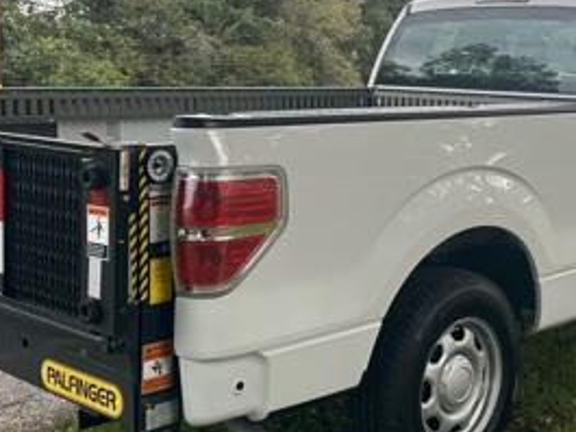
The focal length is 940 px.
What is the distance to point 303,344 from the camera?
2.89 m

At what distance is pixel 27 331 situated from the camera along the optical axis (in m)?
3.22

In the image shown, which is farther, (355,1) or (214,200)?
(355,1)

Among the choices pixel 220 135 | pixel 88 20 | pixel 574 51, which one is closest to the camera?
pixel 220 135

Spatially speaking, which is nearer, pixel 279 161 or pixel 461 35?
pixel 279 161

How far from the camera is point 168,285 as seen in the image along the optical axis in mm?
2762

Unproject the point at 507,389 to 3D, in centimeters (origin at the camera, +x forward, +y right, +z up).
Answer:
(369, 87, -69)

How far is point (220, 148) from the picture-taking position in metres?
2.62

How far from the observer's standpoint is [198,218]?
2.64 m

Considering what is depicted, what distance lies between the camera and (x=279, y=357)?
112 inches

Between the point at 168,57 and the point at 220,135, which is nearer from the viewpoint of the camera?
the point at 220,135

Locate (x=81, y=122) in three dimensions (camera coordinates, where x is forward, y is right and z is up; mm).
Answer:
(4549, -957, 443)

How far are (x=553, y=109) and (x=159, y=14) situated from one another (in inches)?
929

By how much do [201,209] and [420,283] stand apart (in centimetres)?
104

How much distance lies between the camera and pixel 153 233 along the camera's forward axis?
272 centimetres

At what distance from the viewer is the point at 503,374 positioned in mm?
3644

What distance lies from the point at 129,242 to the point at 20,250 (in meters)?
0.63

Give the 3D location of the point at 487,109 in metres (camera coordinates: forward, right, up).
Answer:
(3.40, 0.74, 0.39)

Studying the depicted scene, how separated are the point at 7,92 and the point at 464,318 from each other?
235 cm

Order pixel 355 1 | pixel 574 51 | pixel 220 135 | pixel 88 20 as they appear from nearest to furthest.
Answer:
pixel 220 135 → pixel 574 51 → pixel 88 20 → pixel 355 1

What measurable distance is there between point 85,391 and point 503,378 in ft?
5.23

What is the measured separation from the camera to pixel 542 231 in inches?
145

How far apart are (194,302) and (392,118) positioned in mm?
879
